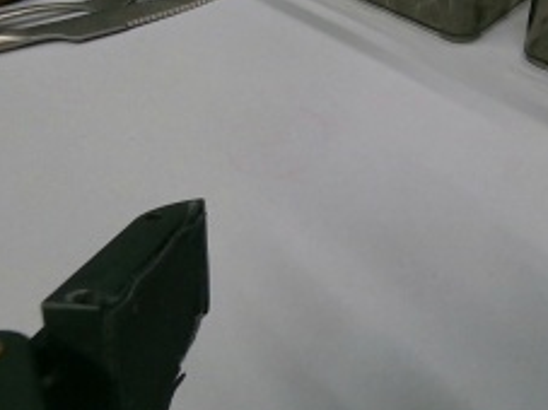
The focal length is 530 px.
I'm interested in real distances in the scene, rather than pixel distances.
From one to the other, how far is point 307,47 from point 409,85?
5.6 centimetres

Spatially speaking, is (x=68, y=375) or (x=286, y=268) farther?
(x=286, y=268)

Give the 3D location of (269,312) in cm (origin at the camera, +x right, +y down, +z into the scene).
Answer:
(-0.1, 3.2, 15.7)

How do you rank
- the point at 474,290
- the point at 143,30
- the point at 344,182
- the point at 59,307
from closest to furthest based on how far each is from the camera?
the point at 59,307, the point at 474,290, the point at 344,182, the point at 143,30

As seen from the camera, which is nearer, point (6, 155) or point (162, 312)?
point (162, 312)

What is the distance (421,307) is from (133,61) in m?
0.182

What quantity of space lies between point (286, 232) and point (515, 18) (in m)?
0.154

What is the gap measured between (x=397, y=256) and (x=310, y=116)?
0.245 ft

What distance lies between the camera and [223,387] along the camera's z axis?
0.145 meters

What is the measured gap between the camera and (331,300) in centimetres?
15.5

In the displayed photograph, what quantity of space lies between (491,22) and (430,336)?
15.5 centimetres

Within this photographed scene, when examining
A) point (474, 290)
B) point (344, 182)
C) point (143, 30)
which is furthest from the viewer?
point (143, 30)

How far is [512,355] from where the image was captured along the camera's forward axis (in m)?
0.133

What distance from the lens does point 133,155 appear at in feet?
0.699

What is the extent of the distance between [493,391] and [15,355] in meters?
0.110

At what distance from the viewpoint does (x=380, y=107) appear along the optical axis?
0.674 ft

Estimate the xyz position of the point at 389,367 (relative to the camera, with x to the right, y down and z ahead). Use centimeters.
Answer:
(3.1, 4.4, 13.9)

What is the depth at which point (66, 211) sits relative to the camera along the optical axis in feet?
0.657

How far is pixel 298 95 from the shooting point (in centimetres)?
21.9

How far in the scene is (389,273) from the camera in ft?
0.514

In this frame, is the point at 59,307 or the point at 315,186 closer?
the point at 59,307

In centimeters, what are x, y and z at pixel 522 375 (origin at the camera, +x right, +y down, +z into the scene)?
(6.4, 4.4, 12.9)

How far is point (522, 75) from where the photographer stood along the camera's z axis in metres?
0.202
